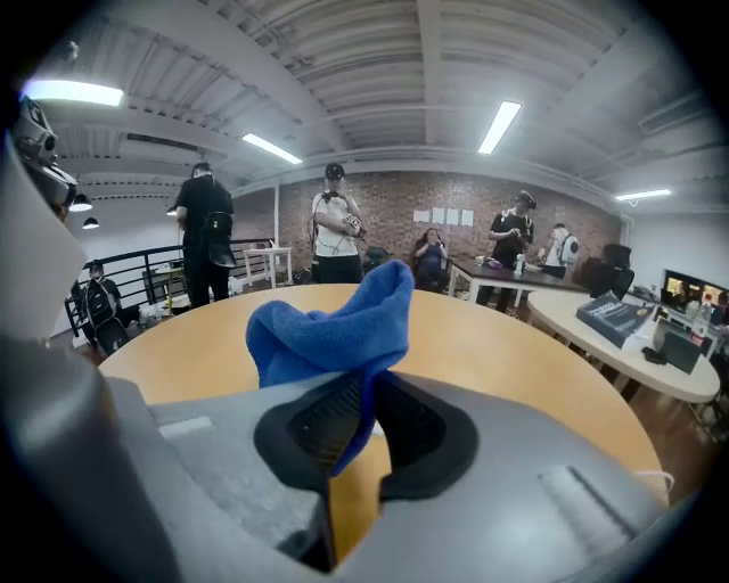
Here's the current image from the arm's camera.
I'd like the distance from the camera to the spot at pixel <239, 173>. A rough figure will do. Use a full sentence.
The estimated depth of the spot at pixel <239, 173> from the camera is 3.0 meters.

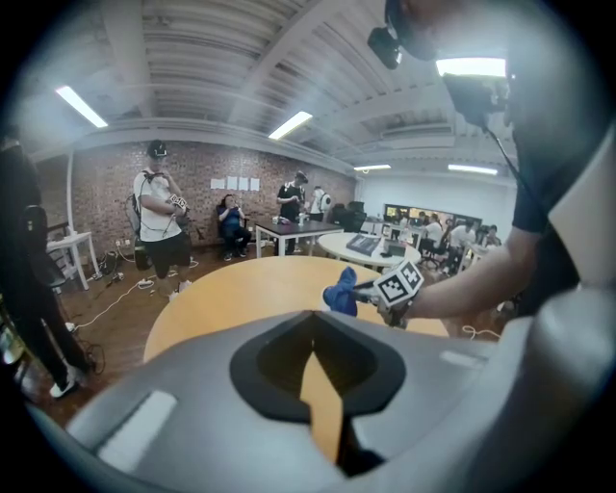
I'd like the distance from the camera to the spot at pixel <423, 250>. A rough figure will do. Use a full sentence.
The estimated depth of the spot at pixel <423, 250> from the camera is 2.8 meters.

